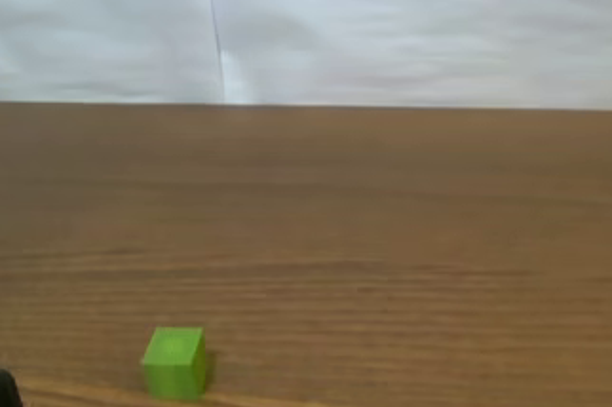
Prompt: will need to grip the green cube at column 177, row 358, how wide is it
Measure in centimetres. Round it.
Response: About 3 centimetres across.

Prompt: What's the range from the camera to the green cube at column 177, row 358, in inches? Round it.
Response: Looks like 13 inches.

